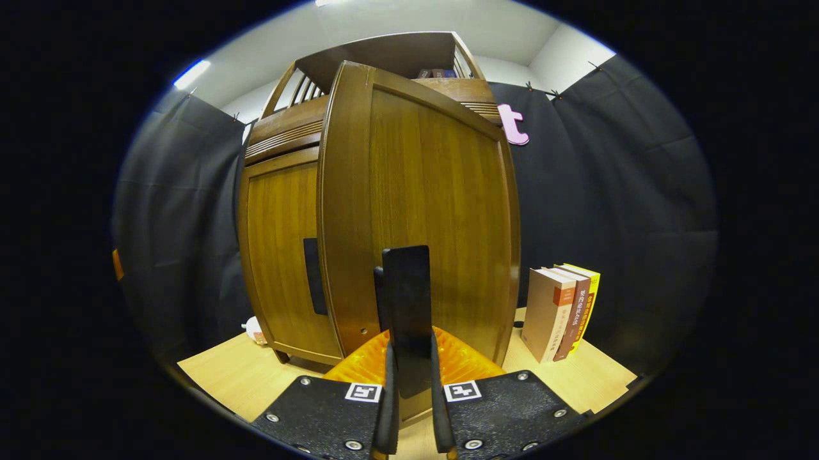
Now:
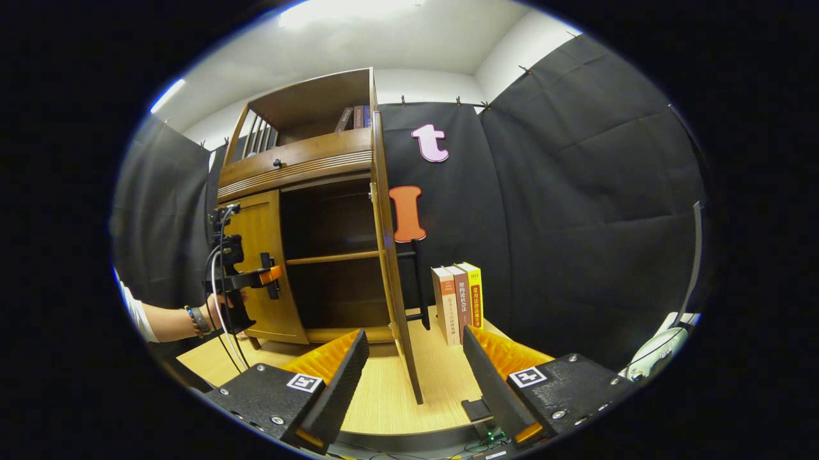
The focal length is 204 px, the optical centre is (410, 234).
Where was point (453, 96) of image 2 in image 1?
[521, 81]
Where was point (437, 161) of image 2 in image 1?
[519, 144]
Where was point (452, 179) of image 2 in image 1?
[533, 166]
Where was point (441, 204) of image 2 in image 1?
[524, 193]
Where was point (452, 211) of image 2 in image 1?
[536, 202]
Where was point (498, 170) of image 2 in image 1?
[577, 163]
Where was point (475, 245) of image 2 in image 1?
[554, 245]
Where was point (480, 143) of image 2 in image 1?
[559, 131]
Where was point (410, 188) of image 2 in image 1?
hidden
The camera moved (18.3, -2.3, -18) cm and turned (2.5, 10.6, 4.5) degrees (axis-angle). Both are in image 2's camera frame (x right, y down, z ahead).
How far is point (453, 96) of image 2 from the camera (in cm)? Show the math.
In image 1: (521, 81)
Lens distortion: too large to triangulate
Estimated depth ≈ 120.6 cm
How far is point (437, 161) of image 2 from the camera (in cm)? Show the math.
In image 1: (519, 144)
Lens distortion: too large to triangulate
Estimated depth ≈ 109.0 cm
